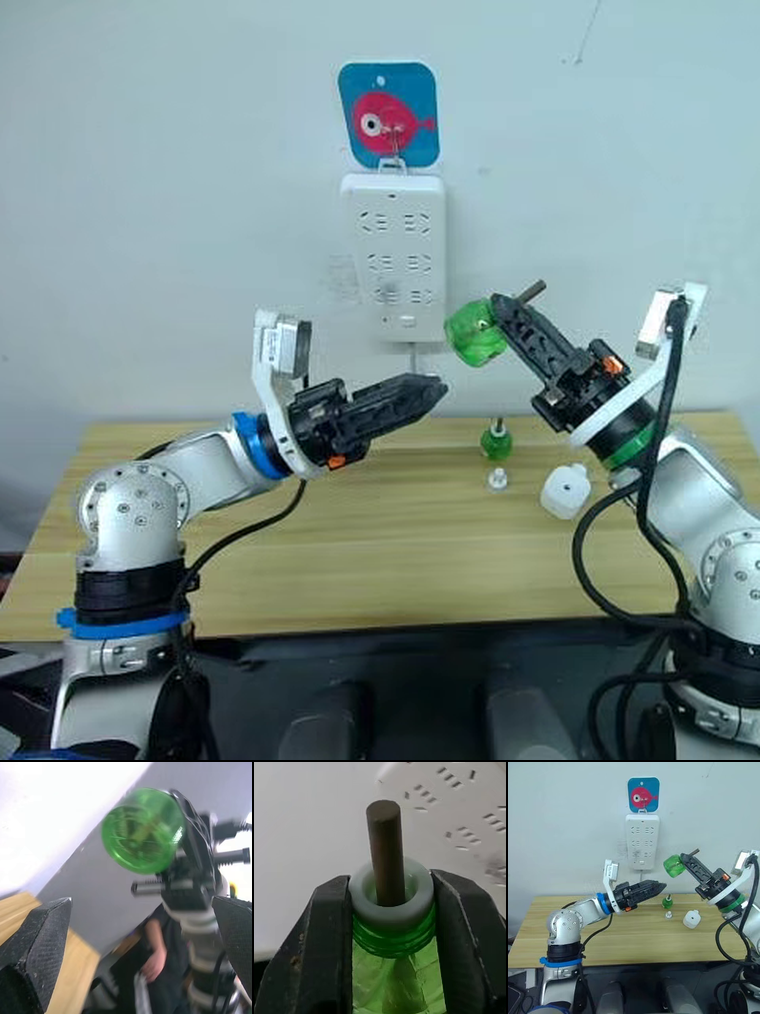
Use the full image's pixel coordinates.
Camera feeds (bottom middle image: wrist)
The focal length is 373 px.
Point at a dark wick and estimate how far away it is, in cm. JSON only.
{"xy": [385, 848], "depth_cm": 8.3}
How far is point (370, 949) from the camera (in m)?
0.090
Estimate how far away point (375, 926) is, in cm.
8.6
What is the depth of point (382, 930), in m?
0.086
